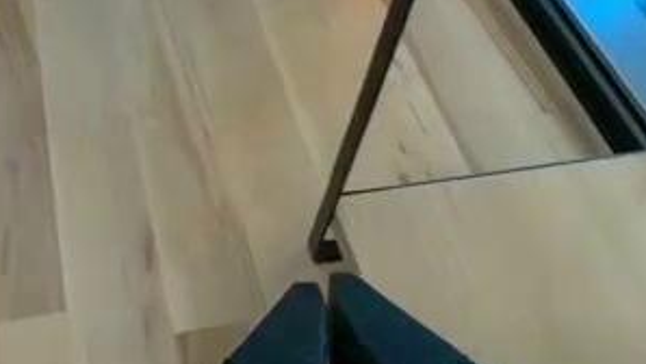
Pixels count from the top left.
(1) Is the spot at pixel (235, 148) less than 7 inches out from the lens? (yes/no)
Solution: no
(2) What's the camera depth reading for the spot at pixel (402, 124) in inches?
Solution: 16.3
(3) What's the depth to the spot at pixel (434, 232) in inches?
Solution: 12.5
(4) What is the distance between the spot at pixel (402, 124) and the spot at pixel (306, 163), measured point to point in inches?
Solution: 2.7
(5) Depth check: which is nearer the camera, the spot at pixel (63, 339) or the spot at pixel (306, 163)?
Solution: spot at pixel (63, 339)
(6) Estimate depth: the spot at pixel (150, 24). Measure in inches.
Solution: 16.5
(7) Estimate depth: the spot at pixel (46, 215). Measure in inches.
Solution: 12.9
